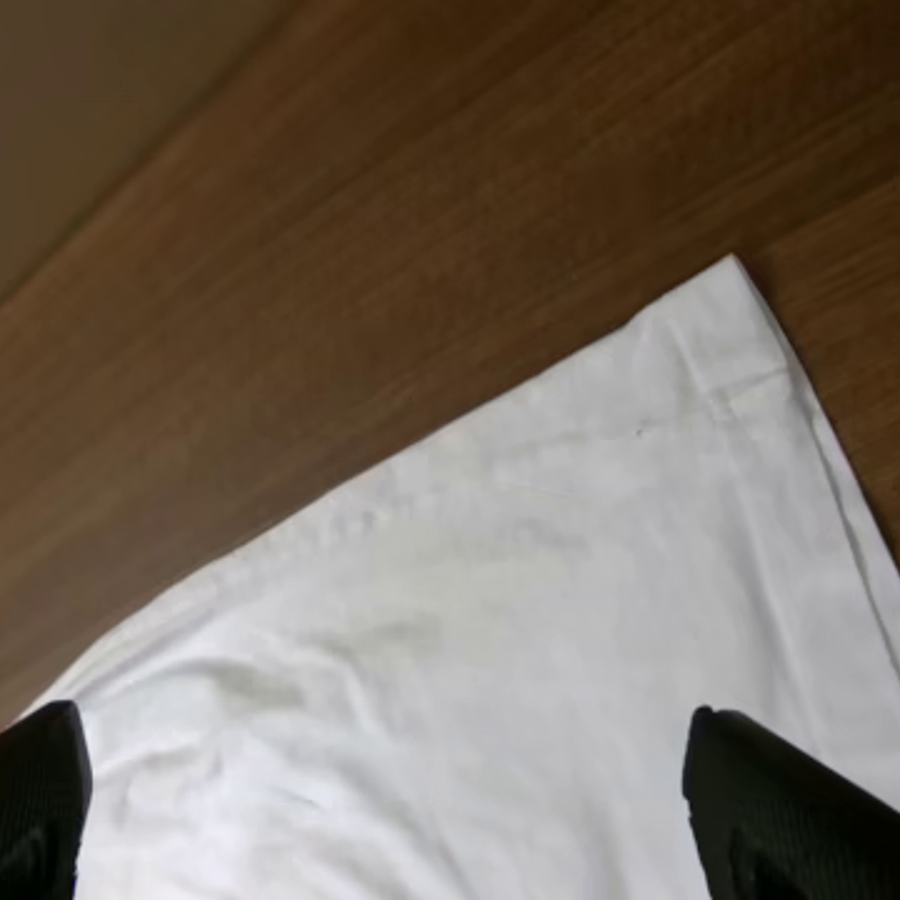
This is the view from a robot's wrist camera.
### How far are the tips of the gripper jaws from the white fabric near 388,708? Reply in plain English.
Measured at the fingertips, my distance to the white fabric near 388,708 is 214 mm.

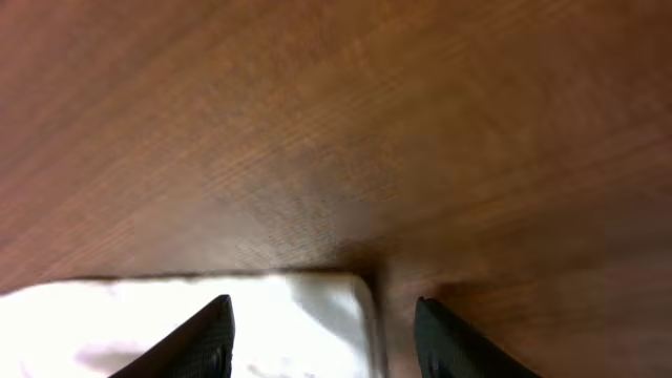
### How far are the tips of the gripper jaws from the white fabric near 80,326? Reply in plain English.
Measured at the fingertips, my distance to the white fabric near 80,326 is 159 mm.

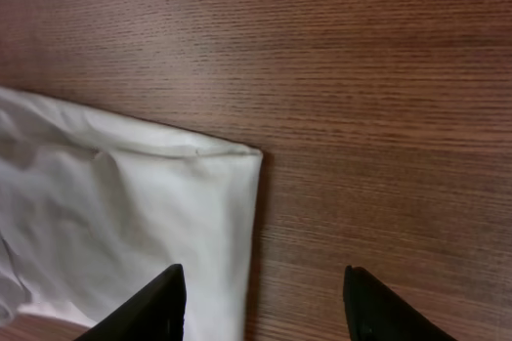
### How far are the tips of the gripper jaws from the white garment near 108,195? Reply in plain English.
Measured at the fingertips, my distance to the white garment near 108,195 is 183 mm.

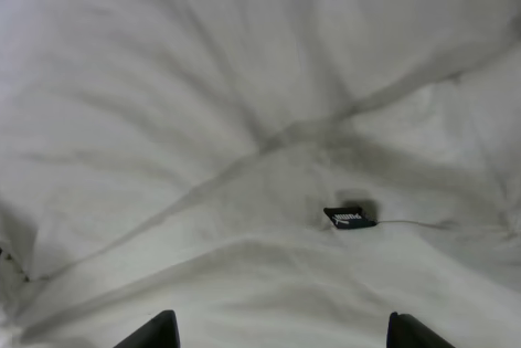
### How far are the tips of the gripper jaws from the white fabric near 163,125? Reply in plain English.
Measured at the fingertips, my distance to the white fabric near 163,125 is 139 mm.

